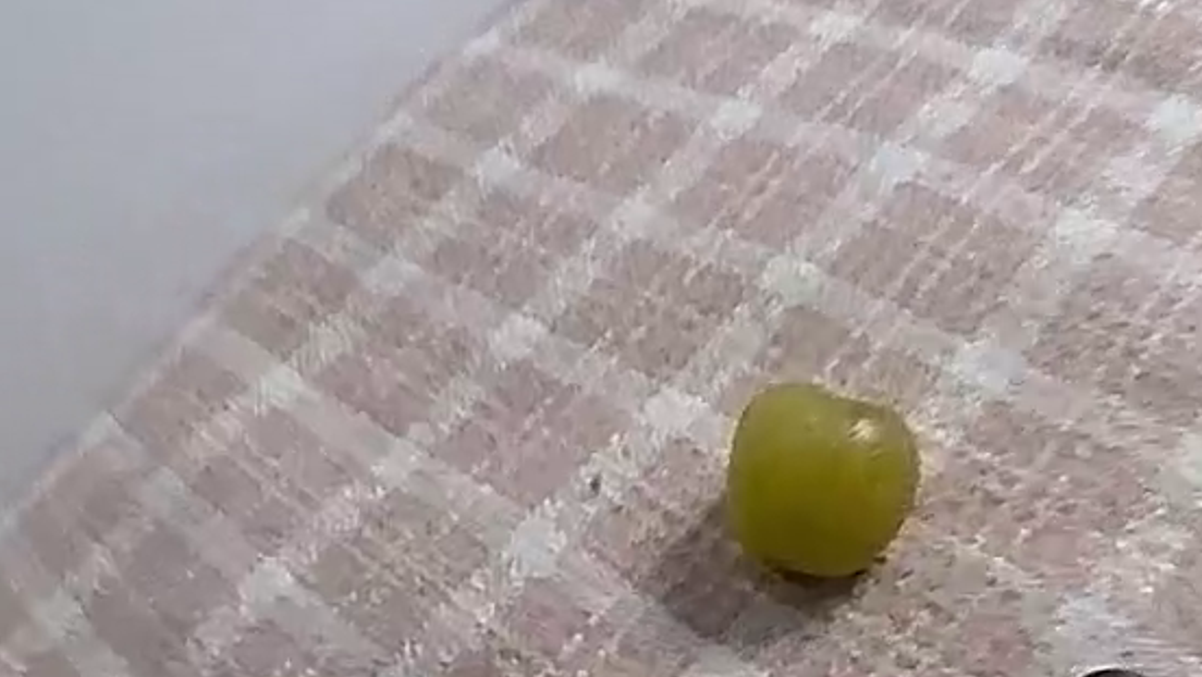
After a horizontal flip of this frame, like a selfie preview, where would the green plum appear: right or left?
left
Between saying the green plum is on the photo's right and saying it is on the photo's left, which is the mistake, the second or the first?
the second
